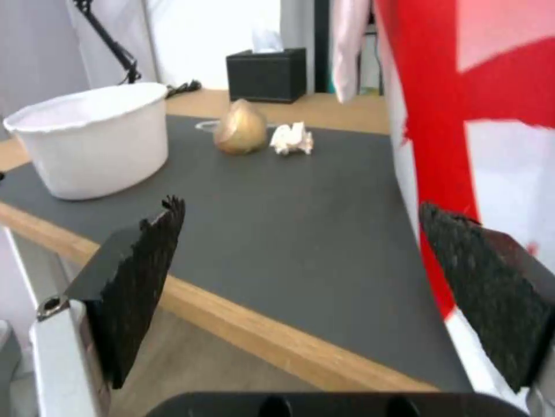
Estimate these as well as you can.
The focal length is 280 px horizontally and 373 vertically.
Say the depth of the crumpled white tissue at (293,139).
about 474 millimeters
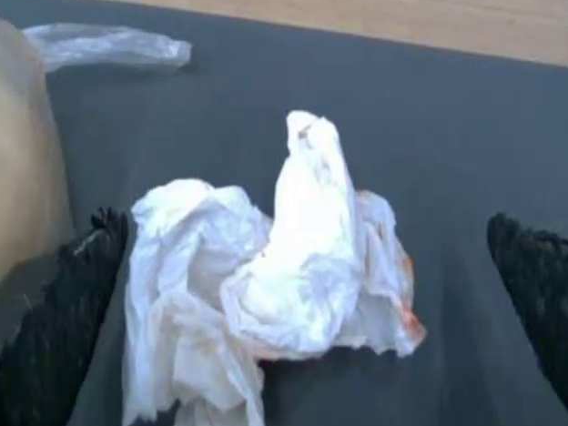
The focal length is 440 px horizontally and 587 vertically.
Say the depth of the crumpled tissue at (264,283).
about 92 millimeters
